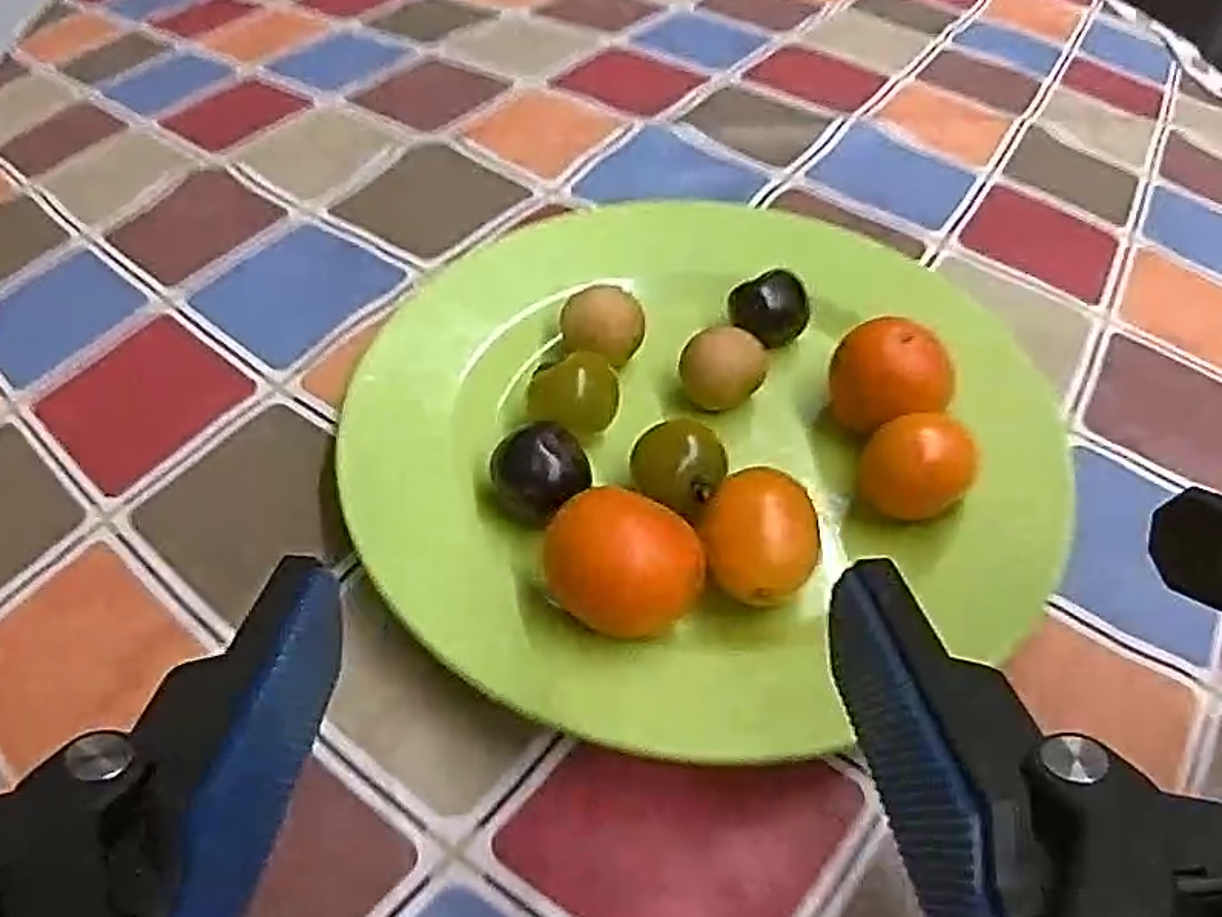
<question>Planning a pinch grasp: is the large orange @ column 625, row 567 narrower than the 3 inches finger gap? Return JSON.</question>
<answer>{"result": true}</answer>
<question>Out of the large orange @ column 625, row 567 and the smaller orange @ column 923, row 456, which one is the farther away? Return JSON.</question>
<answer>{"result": "smaller orange"}</answer>
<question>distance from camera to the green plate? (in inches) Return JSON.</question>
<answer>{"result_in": 8.4}</answer>
